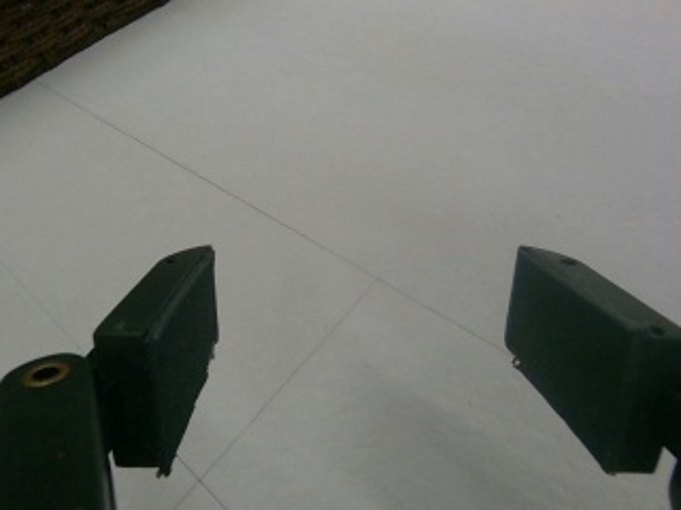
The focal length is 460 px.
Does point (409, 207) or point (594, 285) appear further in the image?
point (409, 207)

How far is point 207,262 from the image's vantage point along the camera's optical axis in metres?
0.10

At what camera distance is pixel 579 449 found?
136 mm

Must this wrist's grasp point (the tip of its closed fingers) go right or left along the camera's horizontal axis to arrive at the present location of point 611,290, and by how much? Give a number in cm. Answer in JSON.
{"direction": "right", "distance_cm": 4.3}

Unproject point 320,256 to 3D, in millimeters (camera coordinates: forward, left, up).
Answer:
(190, 8, 0)

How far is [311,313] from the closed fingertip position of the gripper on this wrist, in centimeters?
6.5

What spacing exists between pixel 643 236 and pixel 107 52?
1.125 feet

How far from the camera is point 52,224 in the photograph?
0.726 ft

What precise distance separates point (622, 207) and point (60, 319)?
23.1 cm

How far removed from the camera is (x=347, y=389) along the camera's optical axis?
0.15 metres

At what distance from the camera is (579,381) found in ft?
0.26

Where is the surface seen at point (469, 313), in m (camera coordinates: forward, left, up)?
(0.166, -0.046, -0.021)

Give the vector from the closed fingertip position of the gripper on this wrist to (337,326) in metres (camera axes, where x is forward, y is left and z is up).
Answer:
(0.057, 0.005, -0.020)

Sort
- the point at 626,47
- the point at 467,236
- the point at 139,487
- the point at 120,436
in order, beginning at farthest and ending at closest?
the point at 626,47
the point at 467,236
the point at 139,487
the point at 120,436

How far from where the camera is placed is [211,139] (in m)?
0.25

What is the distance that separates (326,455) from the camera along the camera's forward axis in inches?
5.62

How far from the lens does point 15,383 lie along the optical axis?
0.06 meters

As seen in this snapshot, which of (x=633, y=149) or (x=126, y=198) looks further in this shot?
(x=126, y=198)

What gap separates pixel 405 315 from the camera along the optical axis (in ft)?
0.55

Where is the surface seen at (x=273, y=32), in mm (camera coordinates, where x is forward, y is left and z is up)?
(306, 45, 149)

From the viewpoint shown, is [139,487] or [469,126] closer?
[139,487]

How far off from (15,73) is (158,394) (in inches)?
13.10

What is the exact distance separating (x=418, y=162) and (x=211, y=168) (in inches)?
4.01

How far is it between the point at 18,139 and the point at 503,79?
0.924 ft

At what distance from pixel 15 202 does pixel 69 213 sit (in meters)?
0.04

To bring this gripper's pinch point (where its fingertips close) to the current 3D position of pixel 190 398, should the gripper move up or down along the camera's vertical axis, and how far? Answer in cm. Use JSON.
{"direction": "down", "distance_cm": 2.0}

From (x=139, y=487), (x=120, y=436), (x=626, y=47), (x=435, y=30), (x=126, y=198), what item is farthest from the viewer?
(x=435, y=30)
